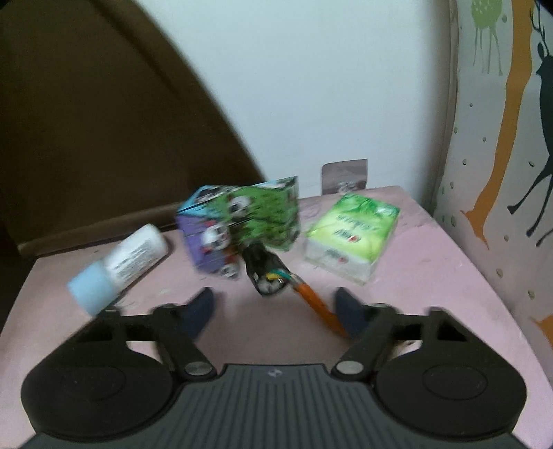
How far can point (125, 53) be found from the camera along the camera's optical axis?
0.433ft

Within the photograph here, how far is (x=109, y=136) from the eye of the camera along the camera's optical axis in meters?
0.170

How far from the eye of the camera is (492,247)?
151 mm

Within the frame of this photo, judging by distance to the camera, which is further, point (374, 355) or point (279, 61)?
point (279, 61)

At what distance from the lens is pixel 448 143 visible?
0.778 feet

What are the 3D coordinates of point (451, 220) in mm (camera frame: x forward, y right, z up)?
(226, 187, 10)

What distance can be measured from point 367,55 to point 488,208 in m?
0.177

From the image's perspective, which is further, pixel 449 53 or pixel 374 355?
pixel 449 53

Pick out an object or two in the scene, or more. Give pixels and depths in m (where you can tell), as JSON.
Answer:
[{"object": "panda-print box", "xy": [242, 224], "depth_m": 0.200}, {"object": "light blue cap", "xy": [93, 288], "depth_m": 0.156}, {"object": "pink tabletop", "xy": [431, 276], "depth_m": 0.170}, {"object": "deer-print panel", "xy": [501, 155]}, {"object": "green tissue pack", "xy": [352, 238], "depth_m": 0.178}, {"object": "orange cable", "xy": [313, 300]}]

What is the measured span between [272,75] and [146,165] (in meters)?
0.136

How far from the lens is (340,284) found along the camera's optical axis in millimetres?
176

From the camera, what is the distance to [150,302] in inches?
6.90

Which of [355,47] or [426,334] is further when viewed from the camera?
[355,47]

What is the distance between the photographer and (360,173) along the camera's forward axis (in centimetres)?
27.4

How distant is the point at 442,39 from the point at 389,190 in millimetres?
199

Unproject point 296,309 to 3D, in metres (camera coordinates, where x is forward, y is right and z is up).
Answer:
(0.165, 0.014, -0.053)

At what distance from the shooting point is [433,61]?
0.645ft

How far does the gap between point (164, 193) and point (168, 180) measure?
0.014 meters
